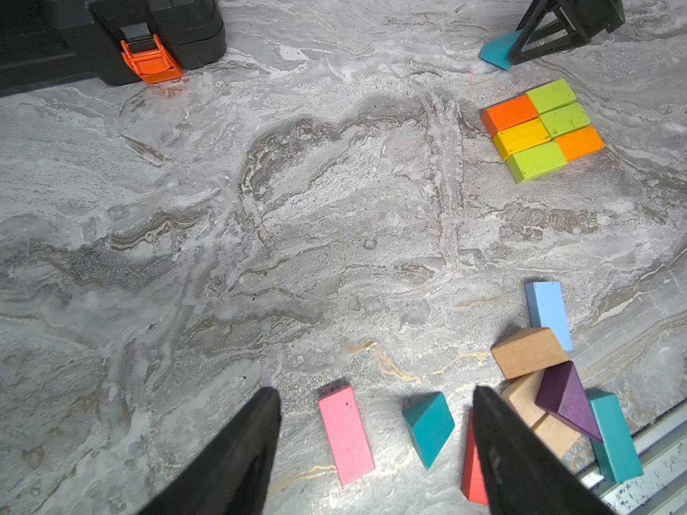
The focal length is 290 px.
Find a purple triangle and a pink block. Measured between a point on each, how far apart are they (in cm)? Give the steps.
Purple triangle: pixel (563, 399), depth ~ 23.3 cm
Pink block: pixel (338, 406), depth ~ 24.1 cm
Offset in the image plane ~ 18.0 cm
Depth offset = 24.1 - 23.3 = 0.8 cm
Distance = sqrt(offset in the image plane**2 + depth offset**2) = sqrt(18.0**2 + 0.8**2) = 18.0 cm
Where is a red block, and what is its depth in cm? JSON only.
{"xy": [472, 490], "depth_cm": 23.7}
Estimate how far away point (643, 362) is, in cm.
29.2
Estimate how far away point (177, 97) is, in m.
0.314
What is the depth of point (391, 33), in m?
0.370
